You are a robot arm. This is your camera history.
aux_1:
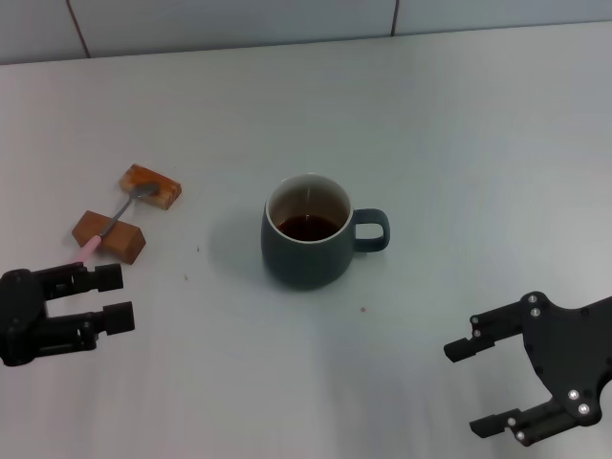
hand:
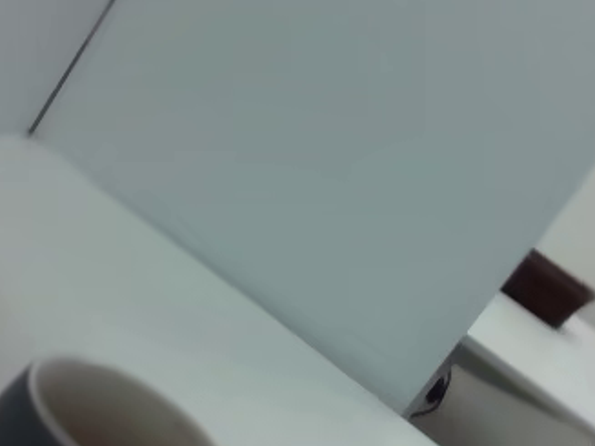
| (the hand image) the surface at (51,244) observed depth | 0.736 m |
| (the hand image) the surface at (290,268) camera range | 0.902 m |
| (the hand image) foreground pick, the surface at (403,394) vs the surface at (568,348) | the surface at (403,394) |
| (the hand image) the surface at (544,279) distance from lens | 2.230 m |
